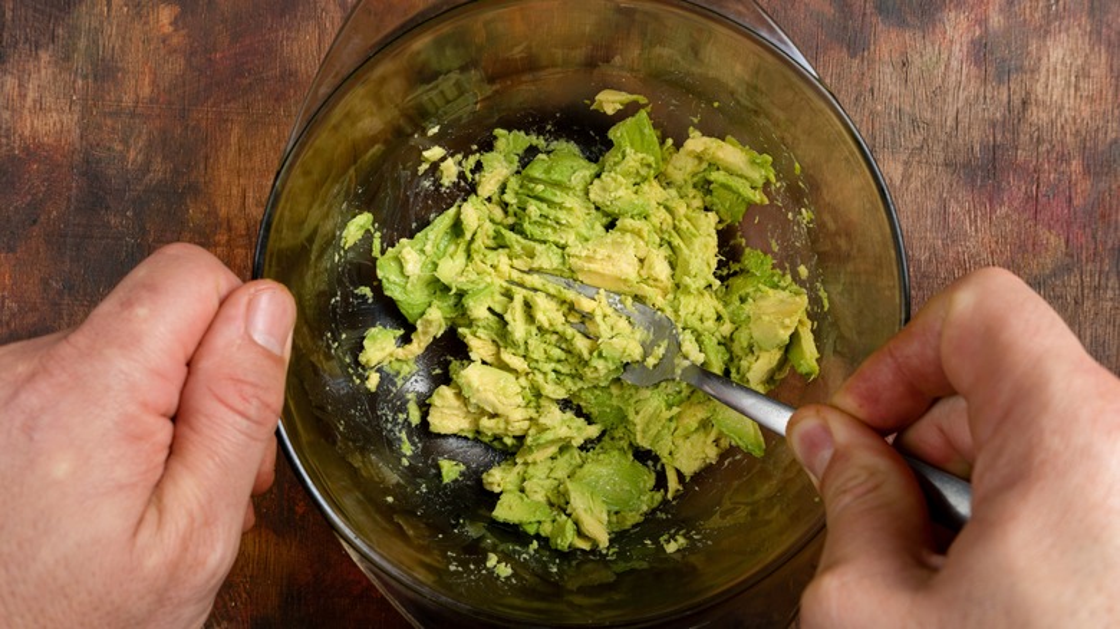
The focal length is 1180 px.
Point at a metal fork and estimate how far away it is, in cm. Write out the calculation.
Pixel: (754, 402)
Endpoints: (543, 277), (969, 514)
Size in pixels = √((969 - 543)² + (514 - 277)²) = 487 px
Physical size ≈ 18.8 cm
Depth = focal length × physical size / size in pixels = 1180 × 18.8 / 487 = 45.6 cm
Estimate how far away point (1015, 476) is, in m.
0.317
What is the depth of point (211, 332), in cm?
38.2
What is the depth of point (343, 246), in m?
0.496
